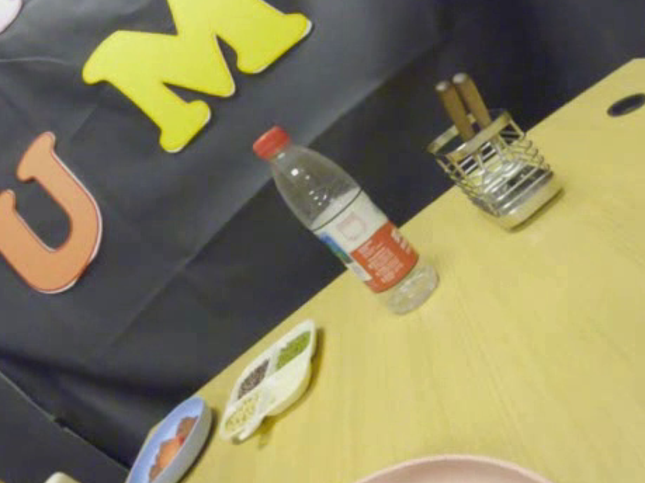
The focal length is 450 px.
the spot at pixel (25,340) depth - 849 millimeters.
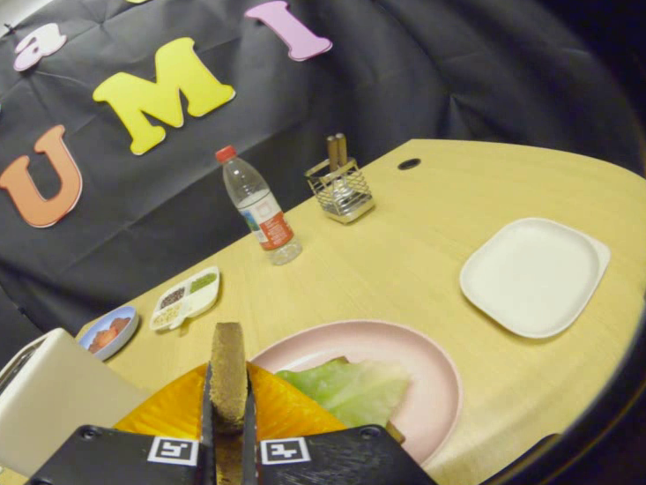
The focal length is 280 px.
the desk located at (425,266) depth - 334 millimeters.
